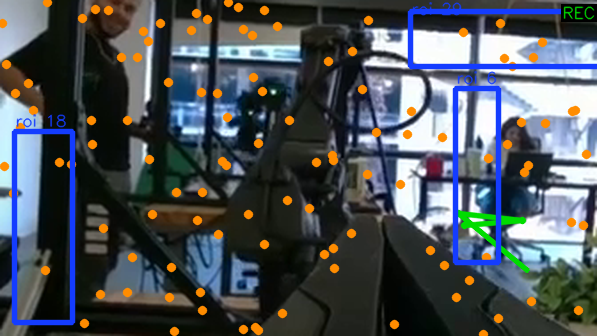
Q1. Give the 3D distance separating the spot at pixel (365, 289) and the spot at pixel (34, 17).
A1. 14.6 ft

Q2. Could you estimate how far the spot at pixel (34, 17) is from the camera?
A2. 13.2 ft

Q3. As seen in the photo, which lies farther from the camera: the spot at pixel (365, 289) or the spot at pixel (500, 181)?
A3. the spot at pixel (500, 181)

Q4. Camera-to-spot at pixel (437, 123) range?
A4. 15.2 ft

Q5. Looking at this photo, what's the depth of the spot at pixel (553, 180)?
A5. 14.4 ft

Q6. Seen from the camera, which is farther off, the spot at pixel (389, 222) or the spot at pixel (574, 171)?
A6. the spot at pixel (574, 171)

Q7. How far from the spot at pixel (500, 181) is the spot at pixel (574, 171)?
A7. 2.7 ft

